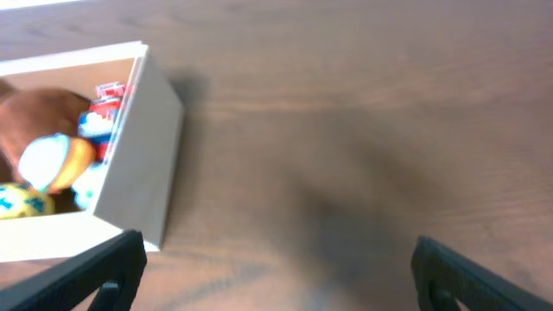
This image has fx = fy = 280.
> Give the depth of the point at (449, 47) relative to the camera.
36.8 centimetres
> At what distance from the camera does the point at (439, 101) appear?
32.5 centimetres
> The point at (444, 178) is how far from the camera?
27.5 centimetres
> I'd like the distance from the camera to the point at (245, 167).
31.1 centimetres
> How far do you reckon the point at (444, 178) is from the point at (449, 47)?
20.0 centimetres
